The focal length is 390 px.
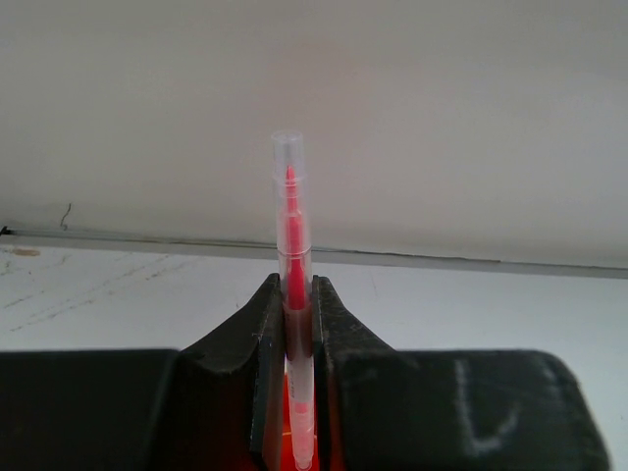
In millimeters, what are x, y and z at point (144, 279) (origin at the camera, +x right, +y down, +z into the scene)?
(-182, 40, 404)

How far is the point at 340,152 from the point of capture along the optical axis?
365mm

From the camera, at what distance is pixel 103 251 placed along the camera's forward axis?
42.4 cm

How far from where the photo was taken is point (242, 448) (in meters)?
0.061

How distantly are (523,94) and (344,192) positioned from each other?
181 millimetres

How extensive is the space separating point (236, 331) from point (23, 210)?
463 mm

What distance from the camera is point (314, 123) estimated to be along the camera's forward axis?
0.341m

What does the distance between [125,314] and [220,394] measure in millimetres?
376

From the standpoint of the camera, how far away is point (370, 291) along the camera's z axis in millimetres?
418

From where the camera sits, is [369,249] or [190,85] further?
[369,249]

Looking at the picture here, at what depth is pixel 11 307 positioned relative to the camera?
1.209 feet

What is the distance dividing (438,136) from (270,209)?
0.616ft

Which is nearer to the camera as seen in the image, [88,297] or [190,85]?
[190,85]

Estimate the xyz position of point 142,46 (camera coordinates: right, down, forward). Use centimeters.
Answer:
(-13.3, -14.9, 29.1)

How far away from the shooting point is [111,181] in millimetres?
394

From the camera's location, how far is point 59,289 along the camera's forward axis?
15.19 inches

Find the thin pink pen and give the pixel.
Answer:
(291, 231)

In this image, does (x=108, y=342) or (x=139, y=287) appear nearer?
(x=108, y=342)
